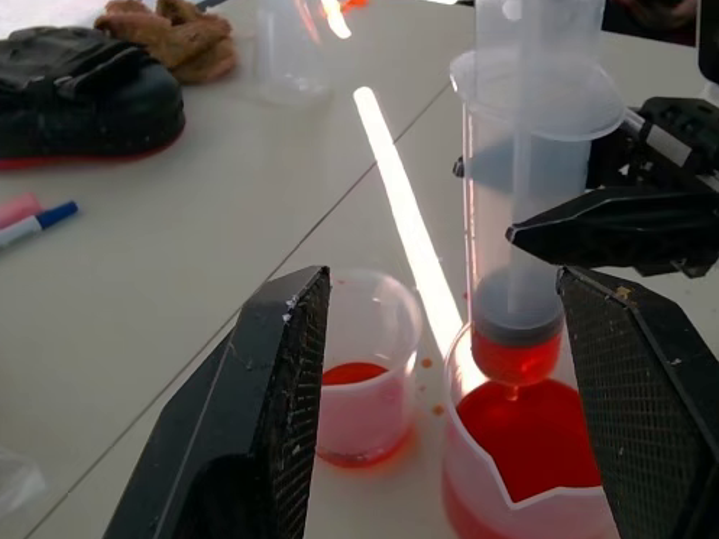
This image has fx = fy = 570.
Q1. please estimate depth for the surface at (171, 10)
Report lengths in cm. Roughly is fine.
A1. Roughly 72 centimeters from the viewpoint.

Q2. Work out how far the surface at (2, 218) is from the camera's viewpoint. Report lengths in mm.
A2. About 479 millimeters from the camera.

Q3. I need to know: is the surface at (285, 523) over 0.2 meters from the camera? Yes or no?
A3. No

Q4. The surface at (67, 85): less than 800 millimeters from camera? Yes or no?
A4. Yes

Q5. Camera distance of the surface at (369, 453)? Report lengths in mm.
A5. The depth is 317 millimeters.

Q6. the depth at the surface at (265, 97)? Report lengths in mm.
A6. About 613 millimeters.

